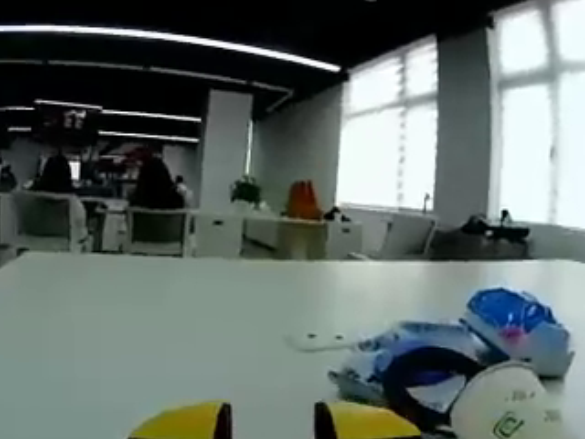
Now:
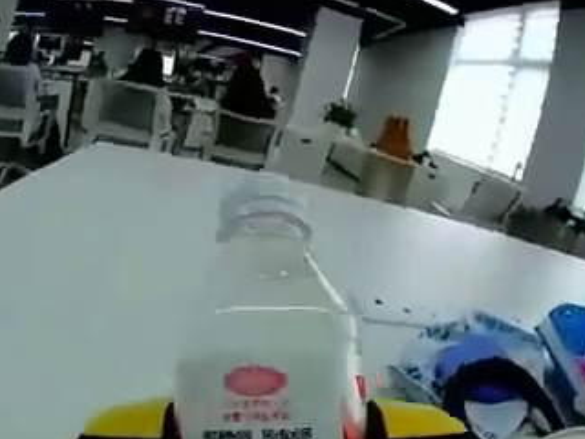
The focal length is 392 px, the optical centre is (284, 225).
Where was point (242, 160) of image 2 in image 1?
[161, 251]
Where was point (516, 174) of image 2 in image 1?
[426, 205]
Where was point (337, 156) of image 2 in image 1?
[251, 231]
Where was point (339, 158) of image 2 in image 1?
[253, 233]
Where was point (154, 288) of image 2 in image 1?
[116, 358]
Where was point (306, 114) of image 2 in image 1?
[213, 197]
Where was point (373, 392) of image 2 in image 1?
[321, 397]
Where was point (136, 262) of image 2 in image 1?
[94, 341]
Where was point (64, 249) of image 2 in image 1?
[29, 340]
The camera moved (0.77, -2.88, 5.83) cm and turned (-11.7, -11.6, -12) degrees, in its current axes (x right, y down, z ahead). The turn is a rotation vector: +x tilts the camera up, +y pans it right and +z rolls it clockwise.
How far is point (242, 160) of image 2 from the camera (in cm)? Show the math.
Same point in image 1: (161, 251)
Lens distortion: small
With the camera's turn undone = (161, 251) rotated by (11.7, 11.6, 12) degrees = (248, 154)
Parallax in x = 248 - 242 = 6 px, too small to triangulate
Estimated depth ≈ 268.4 cm
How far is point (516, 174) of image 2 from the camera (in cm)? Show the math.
Same point in image 1: (426, 205)
Lens distortion: too large to triangulate
Estimated depth ≈ 308.5 cm
